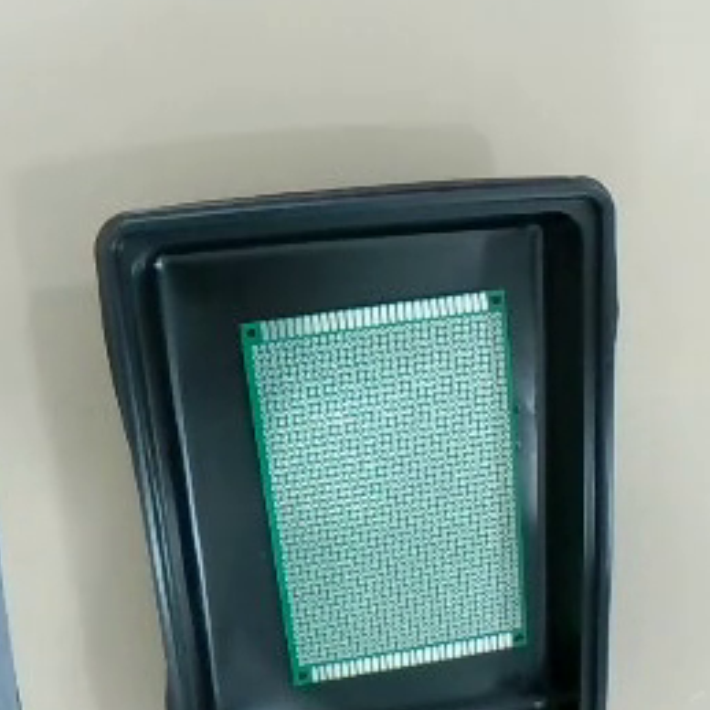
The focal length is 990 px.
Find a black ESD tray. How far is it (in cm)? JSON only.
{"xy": [149, 511], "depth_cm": 26.2}
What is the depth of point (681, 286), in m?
0.29
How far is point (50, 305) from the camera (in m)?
0.28
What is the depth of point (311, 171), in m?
0.27
